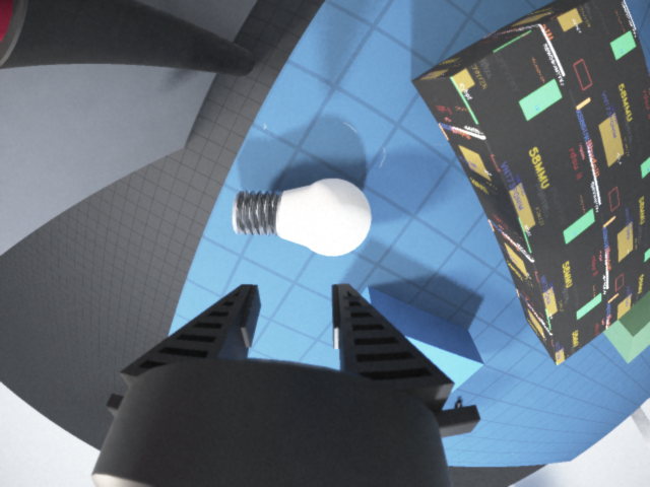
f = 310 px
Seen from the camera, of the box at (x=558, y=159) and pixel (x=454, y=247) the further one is pixel (x=454, y=247).
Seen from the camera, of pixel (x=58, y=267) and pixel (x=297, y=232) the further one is pixel (x=58, y=267).
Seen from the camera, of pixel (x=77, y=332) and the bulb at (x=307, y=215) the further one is pixel (x=77, y=332).
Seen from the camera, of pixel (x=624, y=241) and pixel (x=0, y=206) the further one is pixel (x=0, y=206).
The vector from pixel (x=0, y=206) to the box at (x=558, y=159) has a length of 0.56 m.
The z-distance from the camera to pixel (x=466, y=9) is 0.13 m.
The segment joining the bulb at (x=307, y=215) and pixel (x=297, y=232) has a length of 0.01 m.
